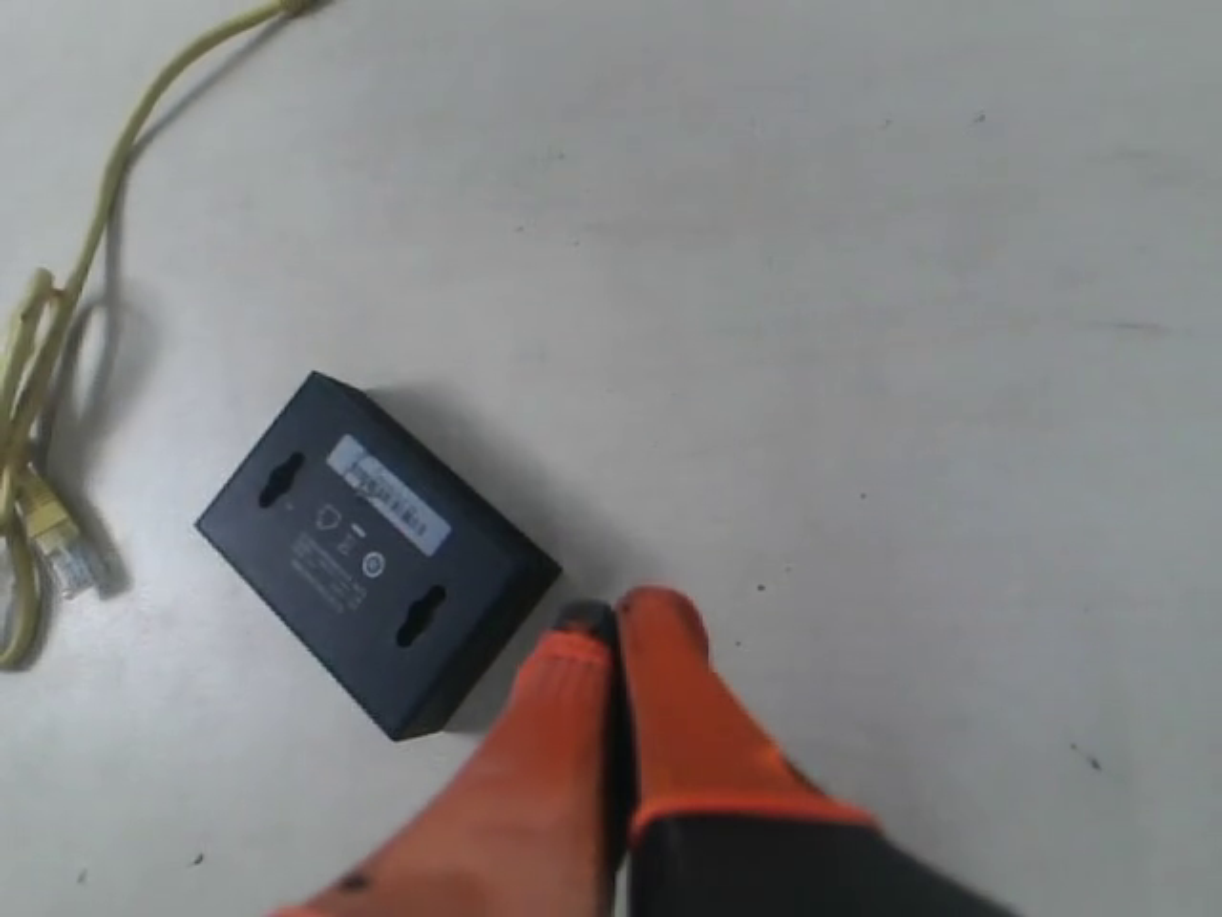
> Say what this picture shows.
An orange and black gripper is above a pale surface, next to a dark box-shaped device with a label and a yellow cable with a clear plastic connector.
> How wide does the box at (x=373, y=545) measure?
2.2 inches wide.
> What's your best estimate of how long the box at (x=373, y=545) is?
It's 3.4 inches long.
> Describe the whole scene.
A dark rectangular device lies on a pale, slightly marked surface, with a whitish barcode label, printed symbols and two keyhole-shaped slots on its upper face. A yellow cable with a clear plug runs along the left side, partly looped. The orange and black fingers of a gripper reach in from the bottom, near the device, and the right side of the surface is mostly bare.
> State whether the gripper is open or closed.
It looks closed.
